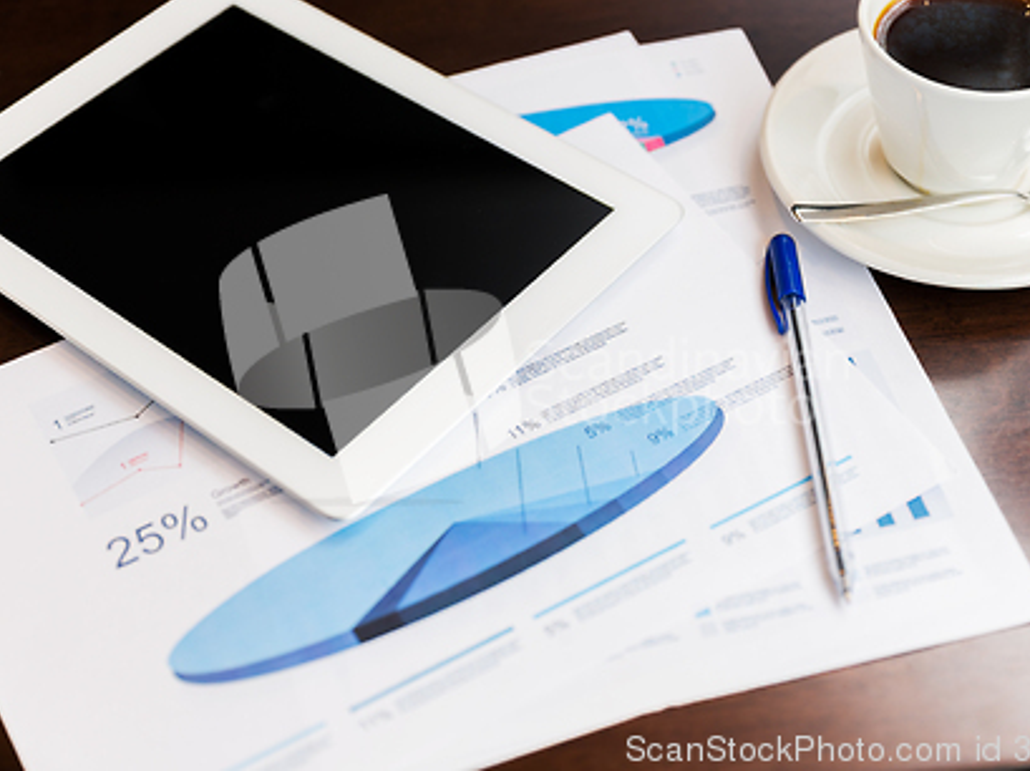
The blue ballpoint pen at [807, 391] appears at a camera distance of 18.2 inches.
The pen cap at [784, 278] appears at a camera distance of 19.0 inches.
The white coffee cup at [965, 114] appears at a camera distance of 18.1 inches.
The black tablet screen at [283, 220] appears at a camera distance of 19.4 inches.
